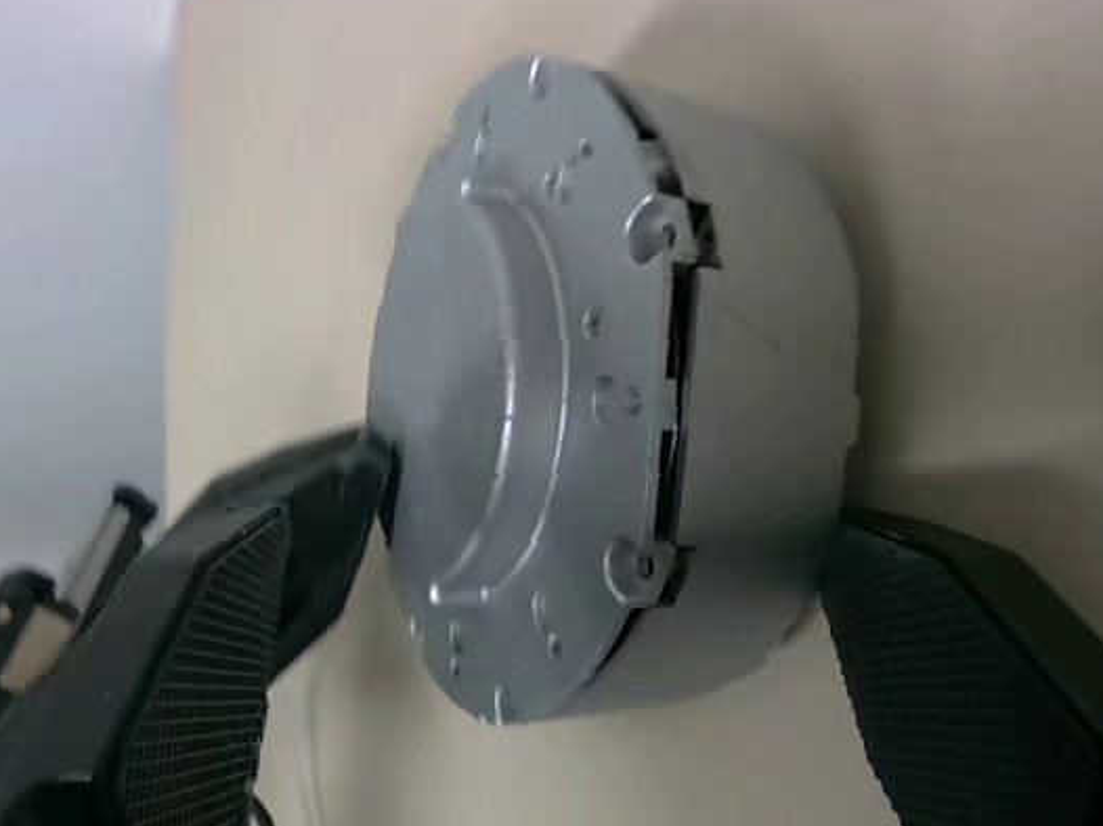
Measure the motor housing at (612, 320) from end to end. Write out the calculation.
Physical size ≈ 6.8 cm
Edge pixels: (612, 76), (612, 707)
Size in pixels = 707 - 76 = 631 px
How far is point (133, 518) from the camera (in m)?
0.200
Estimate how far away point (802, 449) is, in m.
0.082
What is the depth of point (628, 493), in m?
0.080
